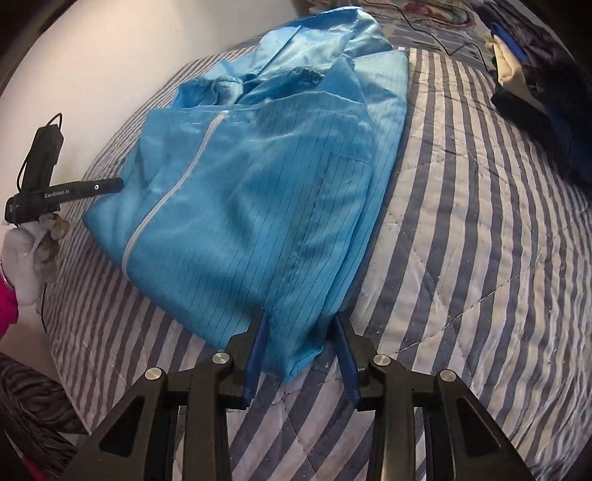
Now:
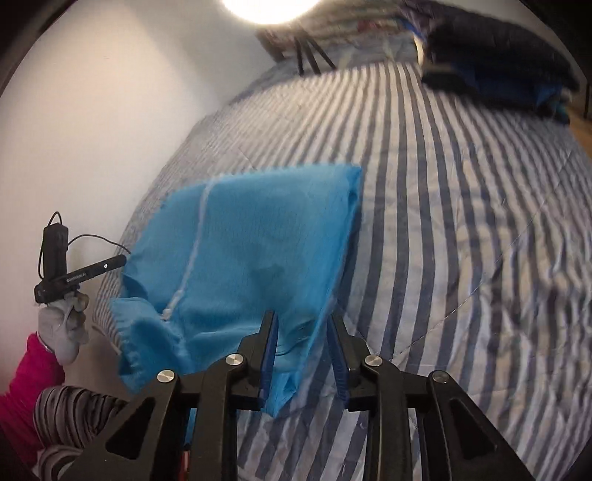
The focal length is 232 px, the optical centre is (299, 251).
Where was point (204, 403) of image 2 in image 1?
on the gripper
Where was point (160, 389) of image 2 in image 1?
on the gripper
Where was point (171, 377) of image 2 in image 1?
on the gripper
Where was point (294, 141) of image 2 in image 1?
hidden
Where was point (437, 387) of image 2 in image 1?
on the gripper
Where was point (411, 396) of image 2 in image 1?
on the gripper
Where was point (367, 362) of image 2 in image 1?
on the gripper
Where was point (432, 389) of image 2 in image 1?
on the gripper
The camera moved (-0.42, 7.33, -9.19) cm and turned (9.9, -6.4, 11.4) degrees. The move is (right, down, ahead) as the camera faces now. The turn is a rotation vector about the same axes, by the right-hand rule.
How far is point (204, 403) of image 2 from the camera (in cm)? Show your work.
In image 1: it moves with the camera, so can't triangulate
Estimated depth ≈ 5.2 cm
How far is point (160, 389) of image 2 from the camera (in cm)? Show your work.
In image 1: it moves with the camera, so can't triangulate
Estimated depth ≈ 5.5 cm
